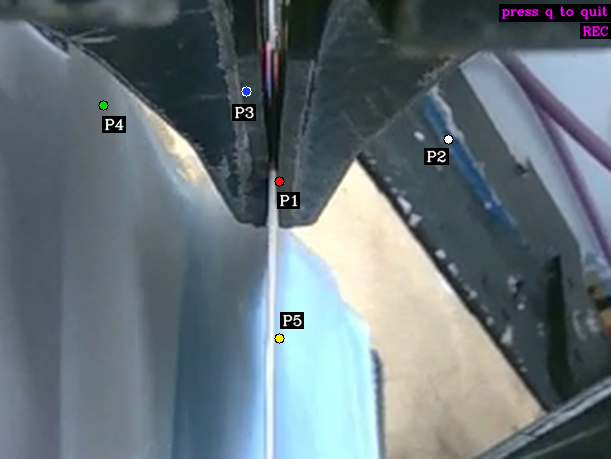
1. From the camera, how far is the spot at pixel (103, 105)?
0.158 meters
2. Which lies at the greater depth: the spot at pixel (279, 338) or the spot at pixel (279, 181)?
the spot at pixel (279, 338)
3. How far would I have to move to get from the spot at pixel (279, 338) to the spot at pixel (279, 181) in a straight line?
0.065 meters
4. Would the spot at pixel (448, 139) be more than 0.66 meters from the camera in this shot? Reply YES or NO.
NO
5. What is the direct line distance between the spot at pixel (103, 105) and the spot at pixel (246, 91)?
0.072 meters
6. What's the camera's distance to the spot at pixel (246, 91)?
0.092 meters
